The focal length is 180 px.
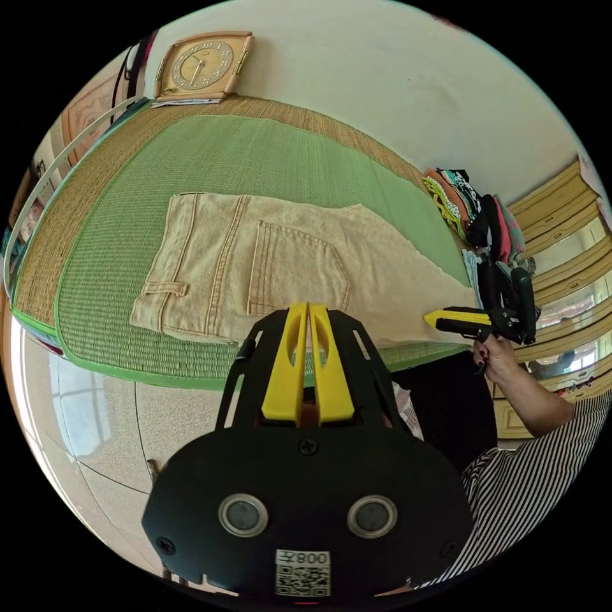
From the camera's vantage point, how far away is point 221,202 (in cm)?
27.3

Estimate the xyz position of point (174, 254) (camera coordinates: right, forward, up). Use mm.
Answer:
(-209, 222, 89)

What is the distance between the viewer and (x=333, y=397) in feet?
0.220

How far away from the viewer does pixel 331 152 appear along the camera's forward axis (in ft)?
1.760

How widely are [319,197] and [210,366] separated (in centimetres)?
47.7

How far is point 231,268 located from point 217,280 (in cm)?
2.9

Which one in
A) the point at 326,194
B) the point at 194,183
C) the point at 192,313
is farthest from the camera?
the point at 326,194

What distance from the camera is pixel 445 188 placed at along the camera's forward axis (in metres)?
0.794

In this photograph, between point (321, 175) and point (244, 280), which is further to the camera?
point (321, 175)

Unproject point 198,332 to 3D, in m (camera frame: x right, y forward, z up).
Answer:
(-0.146, 0.208, -0.026)

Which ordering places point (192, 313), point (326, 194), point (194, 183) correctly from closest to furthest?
point (192, 313), point (194, 183), point (326, 194)

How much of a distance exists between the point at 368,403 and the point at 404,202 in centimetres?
86.6

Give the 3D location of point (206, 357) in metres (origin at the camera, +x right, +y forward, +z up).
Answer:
(-0.163, 0.248, -0.071)

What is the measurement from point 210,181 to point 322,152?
1.465ft

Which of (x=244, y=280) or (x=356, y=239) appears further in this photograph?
(x=356, y=239)

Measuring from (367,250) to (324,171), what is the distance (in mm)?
338

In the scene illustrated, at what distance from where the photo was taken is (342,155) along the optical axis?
22.00 inches

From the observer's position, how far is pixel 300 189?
1.361ft

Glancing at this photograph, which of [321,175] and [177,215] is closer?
[177,215]

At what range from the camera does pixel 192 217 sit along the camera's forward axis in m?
0.247

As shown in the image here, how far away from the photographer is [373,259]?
39.4cm

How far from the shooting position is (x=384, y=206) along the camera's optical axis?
1.803 feet

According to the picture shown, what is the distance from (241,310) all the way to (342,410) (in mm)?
213
